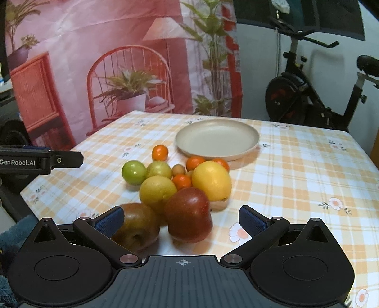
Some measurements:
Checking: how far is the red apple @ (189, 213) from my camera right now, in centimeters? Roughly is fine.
The red apple @ (189, 213) has a depth from the camera of 19 cm.

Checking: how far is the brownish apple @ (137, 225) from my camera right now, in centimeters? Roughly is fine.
The brownish apple @ (137, 225) has a depth from the camera of 19 cm.

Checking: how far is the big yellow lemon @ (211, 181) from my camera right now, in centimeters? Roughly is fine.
The big yellow lemon @ (211, 181) has a depth from the camera of 24 cm.

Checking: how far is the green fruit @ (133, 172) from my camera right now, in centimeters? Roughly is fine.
The green fruit @ (133, 172) has a depth from the camera of 30 cm.

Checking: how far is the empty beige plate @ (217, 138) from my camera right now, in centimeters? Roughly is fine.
The empty beige plate @ (217, 138) has a depth from the camera of 42 cm.

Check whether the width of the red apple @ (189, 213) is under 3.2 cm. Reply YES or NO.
NO

